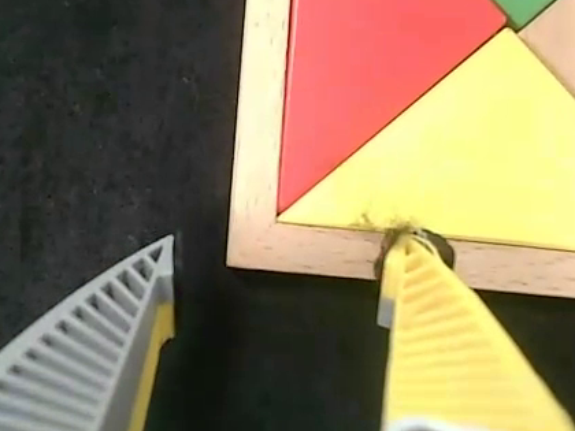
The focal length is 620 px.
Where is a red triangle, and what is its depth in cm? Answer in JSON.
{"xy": [389, 12], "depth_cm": 14.1}
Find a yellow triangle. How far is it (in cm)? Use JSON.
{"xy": [496, 158], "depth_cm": 13.7}
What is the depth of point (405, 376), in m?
0.086
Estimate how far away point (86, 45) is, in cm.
14.2
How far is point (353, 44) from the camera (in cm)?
14.0
